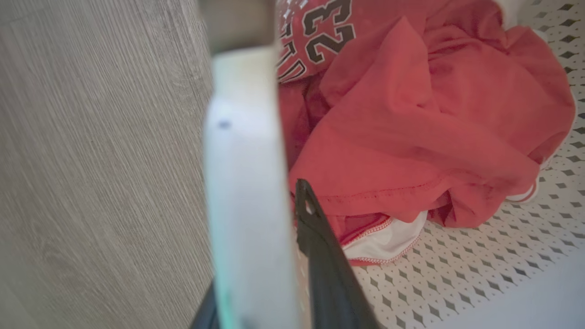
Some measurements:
<question>distance from camera to the spot at pixel column 194, row 300? Answer in a sentence.</question>
<answer>The spot at pixel column 194, row 300 sits about 274 millimeters away.</answer>
<question>What's nearer the camera in this picture, the spot at pixel column 323, row 199 or the spot at pixel column 84, row 72? Answer in a sentence.</question>
<answer>The spot at pixel column 323, row 199 is the nearer one.</answer>
<question>Report the depth value at the spot at pixel column 393, row 117. Tell me briefly.</question>
<answer>Close to 108 millimeters.</answer>
<question>Give the depth of the spot at pixel column 408, row 234 relative to the camera. Tell me briefly.</question>
<answer>Estimated at 183 millimeters.</answer>
<question>Not the pixel distance, the real one: how far is the spot at pixel column 408, row 234 from the spot at pixel column 461, row 56? Tell me briefly.</question>
<answer>Roughly 138 millimeters.</answer>
<question>I'm checking: the spot at pixel column 461, row 56 further than 60 millimeters from the camera? Answer yes or no.</question>
<answer>yes</answer>
